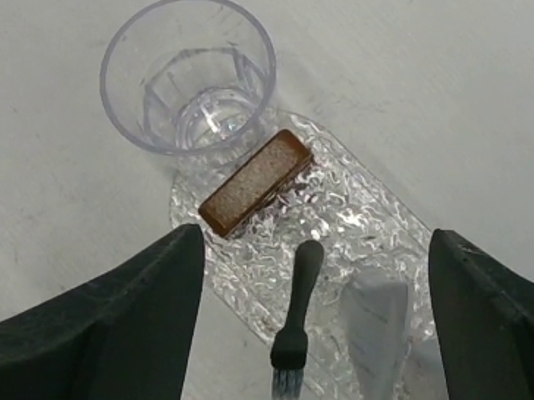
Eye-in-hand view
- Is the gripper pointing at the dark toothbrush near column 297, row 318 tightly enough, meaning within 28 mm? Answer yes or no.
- No.
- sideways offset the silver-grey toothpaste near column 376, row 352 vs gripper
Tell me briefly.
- Around 20 mm right.
